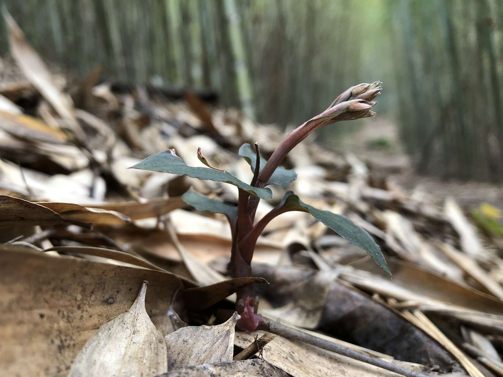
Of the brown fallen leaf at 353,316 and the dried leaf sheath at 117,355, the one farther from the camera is the brown fallen leaf.
